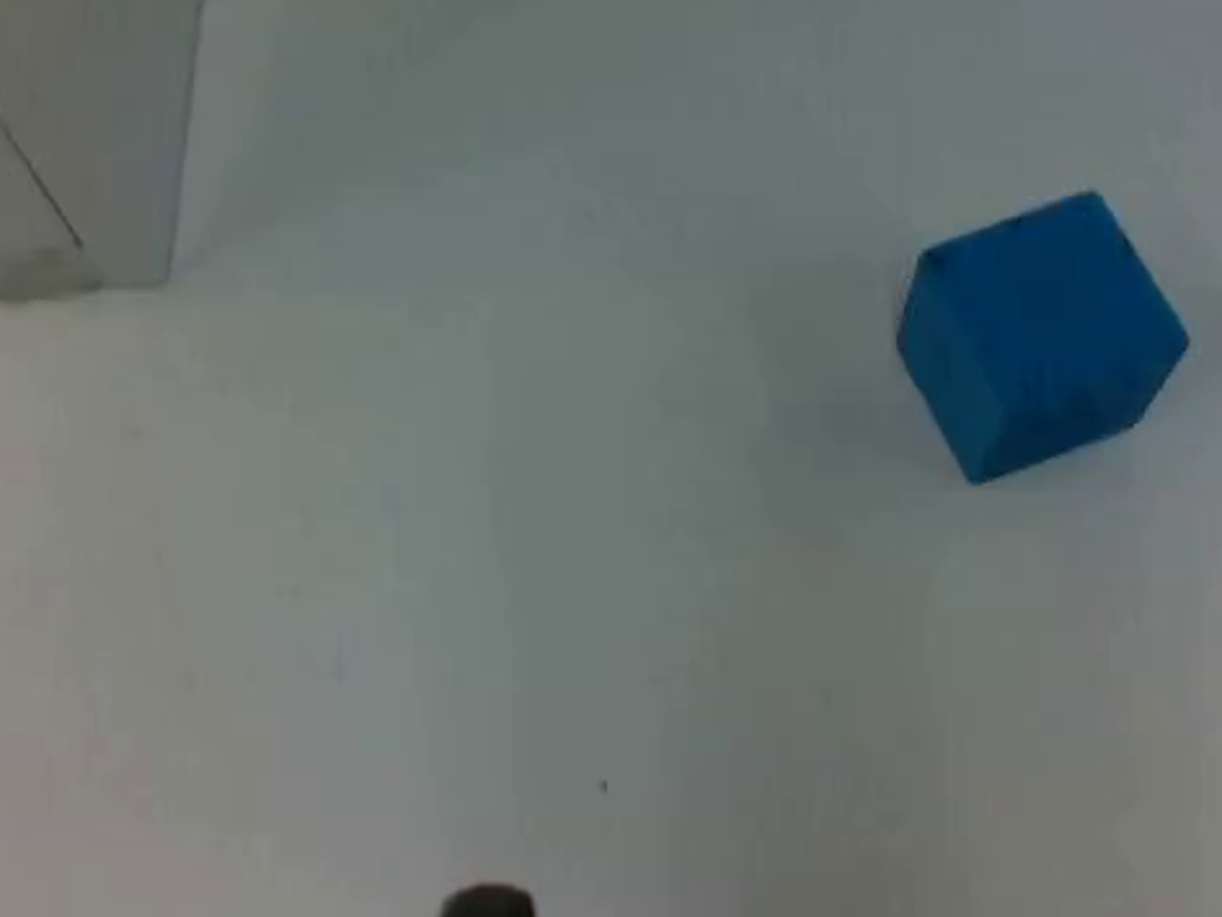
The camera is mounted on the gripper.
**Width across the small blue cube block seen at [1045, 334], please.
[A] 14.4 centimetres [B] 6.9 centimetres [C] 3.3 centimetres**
[B]

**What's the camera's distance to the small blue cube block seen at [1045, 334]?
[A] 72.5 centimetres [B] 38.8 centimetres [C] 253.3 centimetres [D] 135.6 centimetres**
[B]

